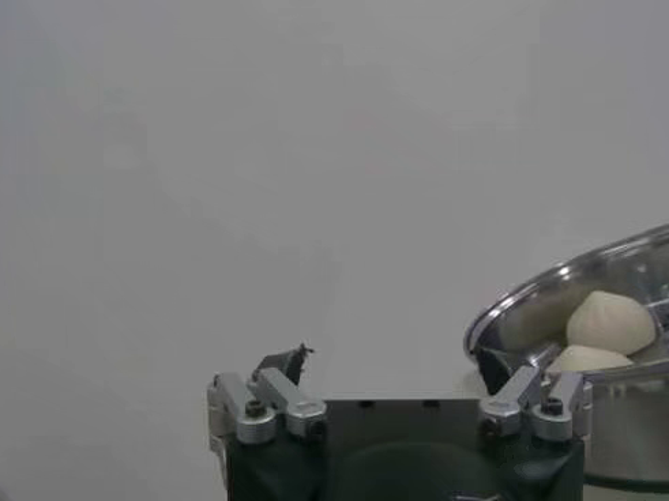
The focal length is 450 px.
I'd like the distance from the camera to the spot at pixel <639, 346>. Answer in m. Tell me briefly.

The camera sees the spot at pixel <639, 346> at a depth of 0.365 m.

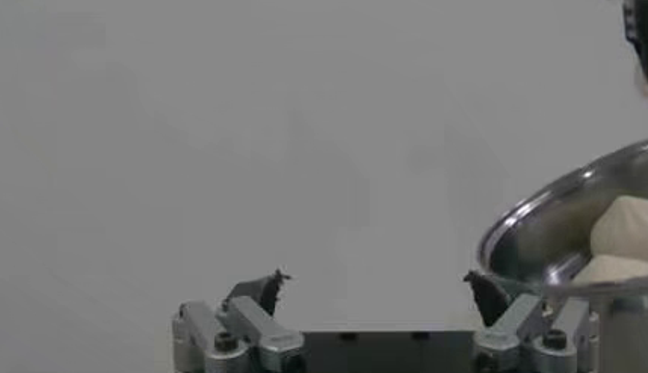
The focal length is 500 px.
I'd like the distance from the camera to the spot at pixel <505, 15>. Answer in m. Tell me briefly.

The camera sees the spot at pixel <505, 15> at a depth of 0.580 m.

